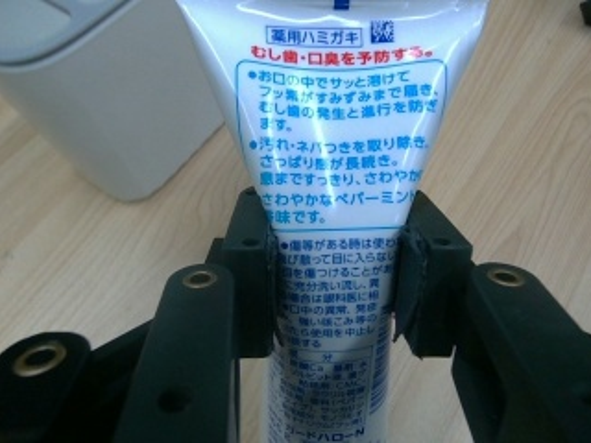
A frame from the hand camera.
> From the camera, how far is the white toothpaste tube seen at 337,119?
84 mm, roughly.
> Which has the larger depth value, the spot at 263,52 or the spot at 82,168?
Looks like the spot at 82,168.
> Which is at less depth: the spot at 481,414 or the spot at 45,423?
The spot at 45,423 is in front.
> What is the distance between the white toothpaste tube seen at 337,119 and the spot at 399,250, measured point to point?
About 33 mm apart.
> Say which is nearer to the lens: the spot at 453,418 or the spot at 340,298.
The spot at 340,298 is nearer the lens.
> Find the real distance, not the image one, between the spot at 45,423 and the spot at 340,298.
roughly 61 mm
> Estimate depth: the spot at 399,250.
Approximately 93 mm.
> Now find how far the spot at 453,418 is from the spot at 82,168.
The distance is about 229 mm.
